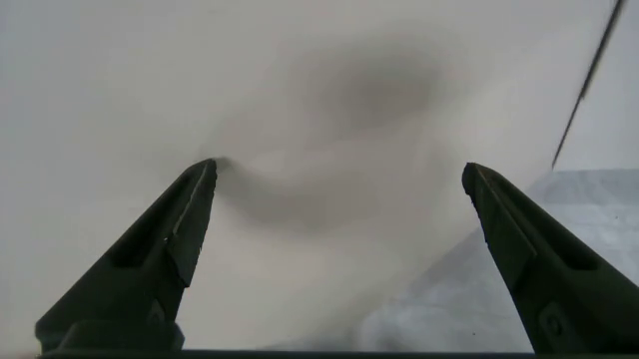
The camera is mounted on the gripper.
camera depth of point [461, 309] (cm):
58
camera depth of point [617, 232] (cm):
51
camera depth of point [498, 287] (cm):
57
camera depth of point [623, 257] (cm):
50
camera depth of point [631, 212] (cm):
51
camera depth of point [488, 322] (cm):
56
